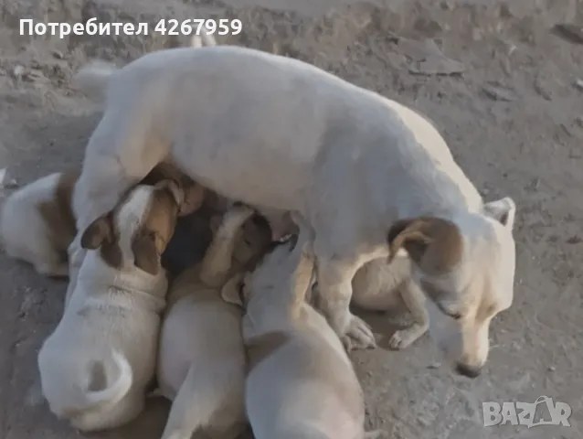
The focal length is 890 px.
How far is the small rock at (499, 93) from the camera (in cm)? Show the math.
Edges: (482, 86), (515, 99)
Real size ≈ 11.8 cm
Apparent size = sqrt((515 - 482)^2 + (99 - 86)^2) = 35 px
Depth = focal length * real size / apparent size = 890 * 11.8 / 35 = 300.1 cm
